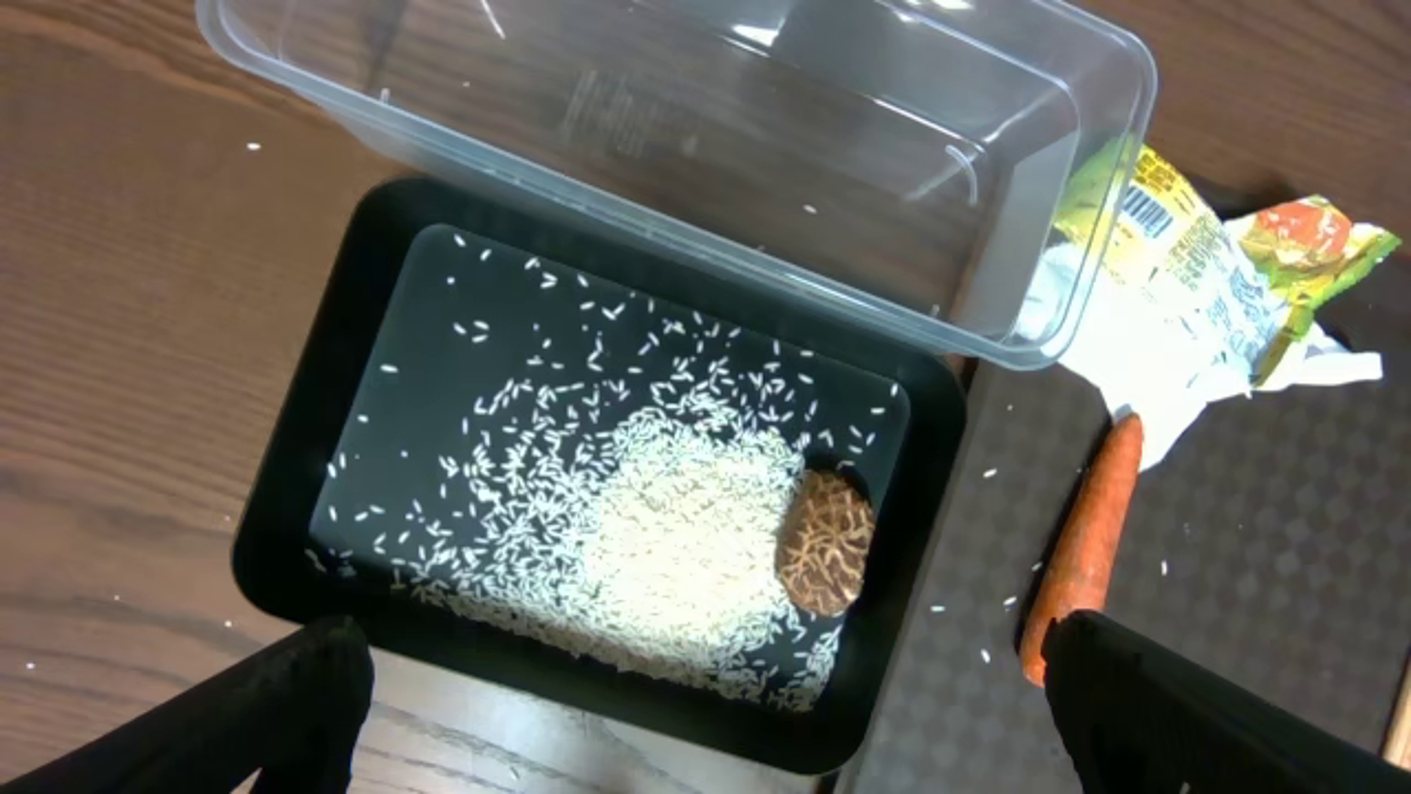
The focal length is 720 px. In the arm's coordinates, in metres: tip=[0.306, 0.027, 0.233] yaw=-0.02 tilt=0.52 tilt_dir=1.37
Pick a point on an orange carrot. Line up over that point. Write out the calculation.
Orange carrot: at (1085, 552)
Spot straight below the gripper: (655, 496)
Offset right in the image ≈ 0.200 m
Offset up in the image ≈ -0.023 m
Image right, in the arm's axes = (cos(yaw), sin(yaw)) = (cos(-0.02), sin(-0.02)) = (1.000, -0.020)
Image up, in the arm's axes = (-sin(yaw), cos(yaw)) = (0.020, 1.000)
Move = offset right × image right + offset up × image up = 0.200 × (1.000, -0.020) + (-0.023) × (0.020, 1.000) = (0.200, -0.027) m
Goal = tip + move = (0.306, 0.027) + (0.200, -0.027) = (0.506, 0.000) m
Length of the move = √(0.200² + (-0.027)²) = 0.202 m
Lined up already (within 0.02 m)? 0.202 ≥ 0.02, so no
